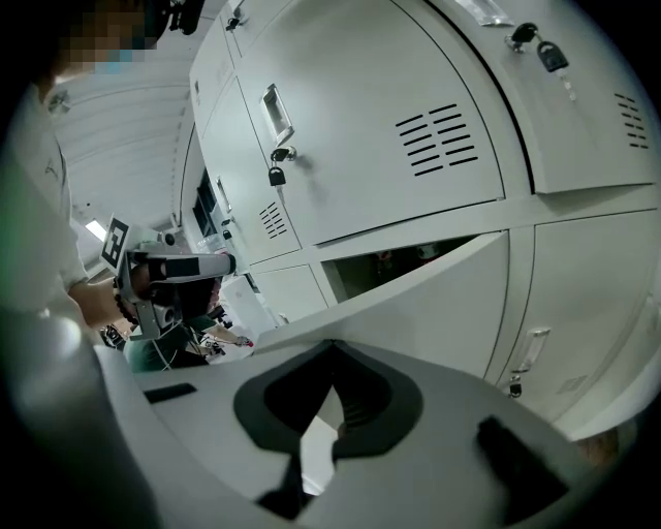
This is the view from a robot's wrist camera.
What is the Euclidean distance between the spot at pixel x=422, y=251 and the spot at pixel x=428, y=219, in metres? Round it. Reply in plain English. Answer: From the spot at pixel x=422, y=251 to the spot at pixel x=428, y=219 it is 0.29 metres.
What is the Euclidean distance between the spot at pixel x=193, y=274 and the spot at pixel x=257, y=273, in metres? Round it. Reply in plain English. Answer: From the spot at pixel x=193, y=274 to the spot at pixel x=257, y=273 it is 0.30 metres.
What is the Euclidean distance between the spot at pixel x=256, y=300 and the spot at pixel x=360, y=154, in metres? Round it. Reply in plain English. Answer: From the spot at pixel x=256, y=300 to the spot at pixel x=360, y=154 it is 1.59 metres.
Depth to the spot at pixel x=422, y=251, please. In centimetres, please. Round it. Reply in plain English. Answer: From where the picture was taken, the spot at pixel x=422, y=251 is about 40 centimetres away.
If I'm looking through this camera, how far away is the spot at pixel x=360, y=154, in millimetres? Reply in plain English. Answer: The spot at pixel x=360, y=154 sits 154 millimetres from the camera.
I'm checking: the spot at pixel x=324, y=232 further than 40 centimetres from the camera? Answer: No.
